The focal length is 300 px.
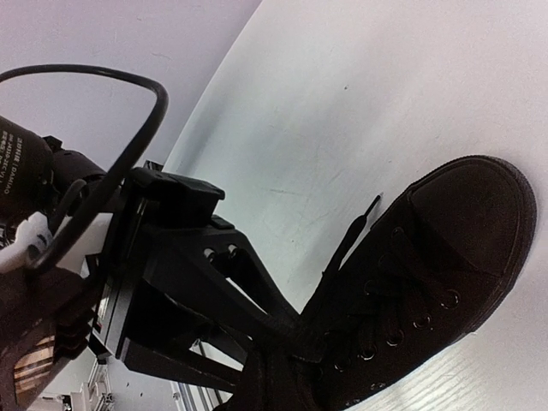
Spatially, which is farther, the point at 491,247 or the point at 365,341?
the point at 365,341

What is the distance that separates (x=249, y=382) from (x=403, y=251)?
0.105 metres

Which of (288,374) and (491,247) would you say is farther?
(491,247)

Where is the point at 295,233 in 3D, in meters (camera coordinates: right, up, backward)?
(0.025, -0.024, -0.264)

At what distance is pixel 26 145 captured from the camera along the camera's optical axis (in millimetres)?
115

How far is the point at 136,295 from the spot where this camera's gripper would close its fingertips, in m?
0.060

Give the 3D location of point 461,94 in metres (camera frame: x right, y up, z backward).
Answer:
(0.137, 0.079, -0.168)

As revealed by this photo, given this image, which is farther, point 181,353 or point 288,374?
point 181,353

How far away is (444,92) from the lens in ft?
0.586

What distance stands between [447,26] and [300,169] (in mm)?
190

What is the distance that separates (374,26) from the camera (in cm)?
24.3

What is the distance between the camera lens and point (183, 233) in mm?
126

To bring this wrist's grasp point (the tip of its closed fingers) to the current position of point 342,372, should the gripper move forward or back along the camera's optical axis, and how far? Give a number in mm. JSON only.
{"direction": "forward", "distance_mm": 44}

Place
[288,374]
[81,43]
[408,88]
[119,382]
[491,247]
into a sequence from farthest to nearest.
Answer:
[119,382]
[81,43]
[408,88]
[491,247]
[288,374]

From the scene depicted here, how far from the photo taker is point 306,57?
313 millimetres

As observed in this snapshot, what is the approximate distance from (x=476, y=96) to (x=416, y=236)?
115 millimetres

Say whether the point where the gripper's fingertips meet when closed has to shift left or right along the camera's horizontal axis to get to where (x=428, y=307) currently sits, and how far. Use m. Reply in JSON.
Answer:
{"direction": "right", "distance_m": 0.074}

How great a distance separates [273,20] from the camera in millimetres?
404

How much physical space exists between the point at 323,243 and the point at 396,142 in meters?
0.100

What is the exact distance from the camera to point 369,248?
0.167 metres

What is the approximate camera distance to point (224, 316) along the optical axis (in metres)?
0.106

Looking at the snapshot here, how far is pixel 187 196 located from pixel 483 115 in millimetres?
190

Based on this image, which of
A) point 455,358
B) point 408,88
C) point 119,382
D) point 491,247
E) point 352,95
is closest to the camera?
point 491,247

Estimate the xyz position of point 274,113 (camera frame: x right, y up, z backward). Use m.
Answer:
(0.008, 0.109, -0.335)

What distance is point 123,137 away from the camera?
1.816ft

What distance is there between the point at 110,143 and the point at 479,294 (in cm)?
63.7

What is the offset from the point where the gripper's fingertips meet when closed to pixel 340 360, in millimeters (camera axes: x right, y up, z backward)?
(37, -31, -47)
